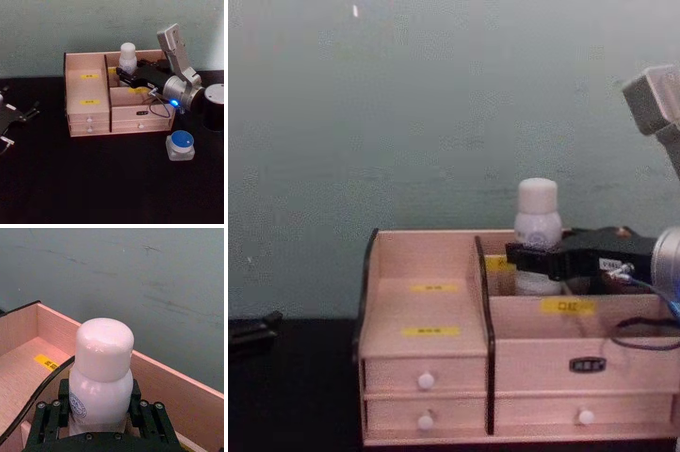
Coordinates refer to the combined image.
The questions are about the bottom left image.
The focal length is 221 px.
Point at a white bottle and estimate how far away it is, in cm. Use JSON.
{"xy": [100, 362], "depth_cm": 11.8}
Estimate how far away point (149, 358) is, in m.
0.219
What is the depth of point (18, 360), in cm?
28.0
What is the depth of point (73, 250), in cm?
33.9
